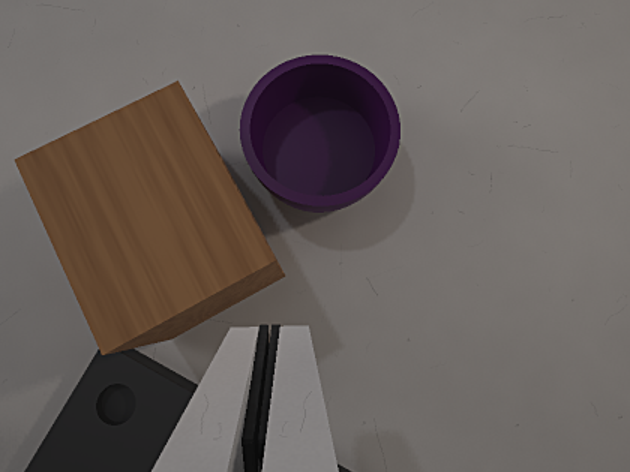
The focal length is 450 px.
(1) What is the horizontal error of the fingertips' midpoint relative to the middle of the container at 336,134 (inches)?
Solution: 3.4
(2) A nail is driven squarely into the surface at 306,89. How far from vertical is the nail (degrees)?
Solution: 81
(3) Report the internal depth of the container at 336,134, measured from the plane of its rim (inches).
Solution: 1.0
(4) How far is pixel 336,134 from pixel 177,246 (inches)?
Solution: 4.2
